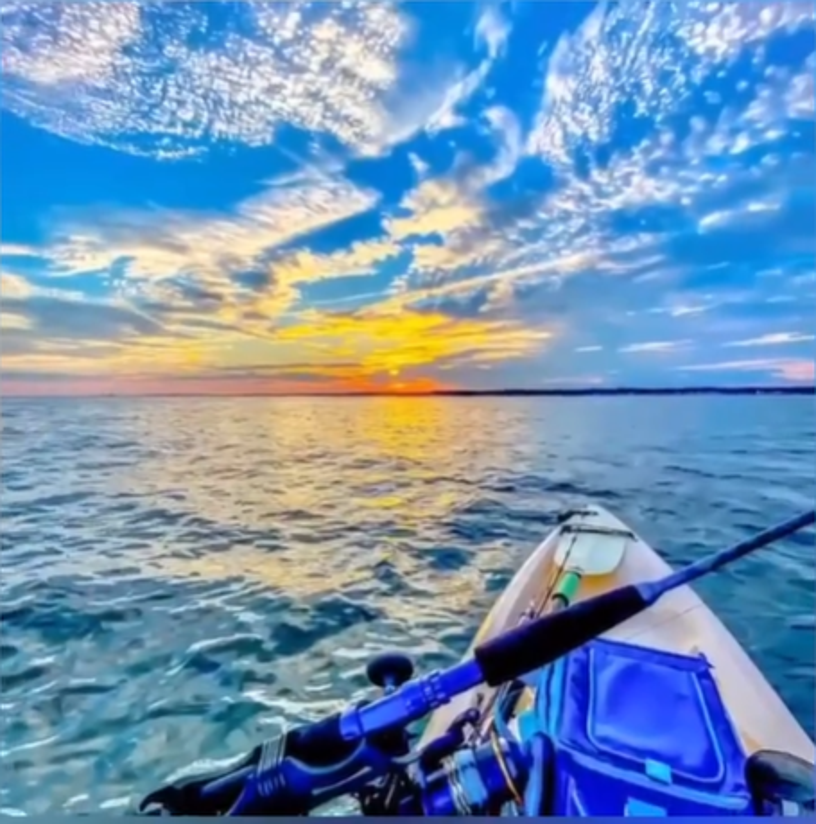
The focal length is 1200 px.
**Width across the rod grip at pixel (555, 634), please.**
0.033 meters

**Give me the width of the fishing reel at pixel (443, 763), please.**
0.095 meters

**Quick check: how far is the fishing reel at pixel (443, 763) from the fishing rod at pixel (388, 720)?**
0.055 meters

**In this picture, how far from the camera is the fishing reel at pixel (443, 763)?**
0.903 meters

